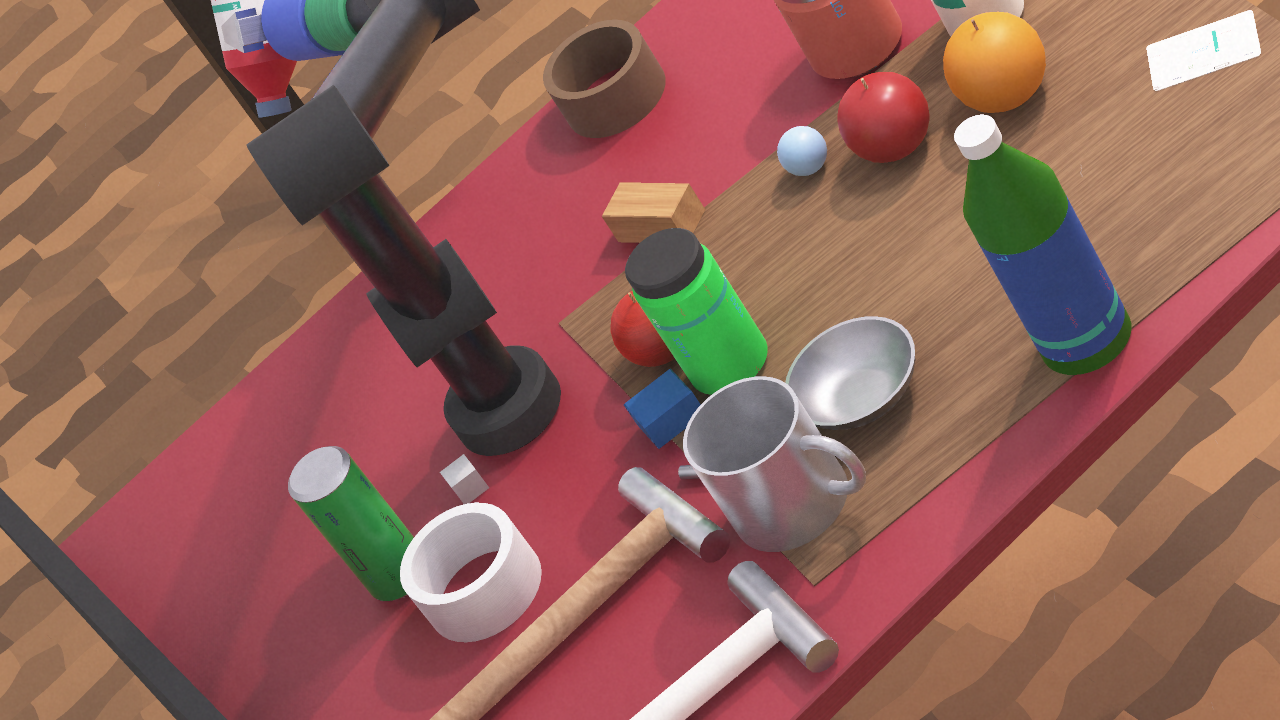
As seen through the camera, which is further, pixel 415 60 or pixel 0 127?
pixel 0 127

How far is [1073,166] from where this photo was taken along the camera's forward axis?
2560 mm

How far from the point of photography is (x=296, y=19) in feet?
9.338

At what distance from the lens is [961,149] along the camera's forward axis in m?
2.293

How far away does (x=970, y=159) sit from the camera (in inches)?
90.37

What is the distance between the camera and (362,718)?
8.238ft

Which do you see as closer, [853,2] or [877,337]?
[877,337]

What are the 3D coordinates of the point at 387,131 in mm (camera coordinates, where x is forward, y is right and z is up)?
(4085, -307, 278)

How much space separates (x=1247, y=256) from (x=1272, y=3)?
3.861 feet

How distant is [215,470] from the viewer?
9.122 ft

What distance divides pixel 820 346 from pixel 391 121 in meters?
1.661

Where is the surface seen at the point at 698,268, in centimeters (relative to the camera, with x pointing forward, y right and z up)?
(248.8, 4.3, 6.8)

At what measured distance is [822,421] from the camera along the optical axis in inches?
97.68

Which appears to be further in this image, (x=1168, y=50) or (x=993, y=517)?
(x=1168, y=50)

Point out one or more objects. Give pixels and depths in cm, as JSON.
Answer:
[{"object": "card", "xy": [1203, 50], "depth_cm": 257.9}]

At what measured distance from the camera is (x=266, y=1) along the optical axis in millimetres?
2887

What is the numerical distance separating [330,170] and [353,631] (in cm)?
42.1

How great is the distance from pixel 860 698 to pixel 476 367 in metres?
0.728
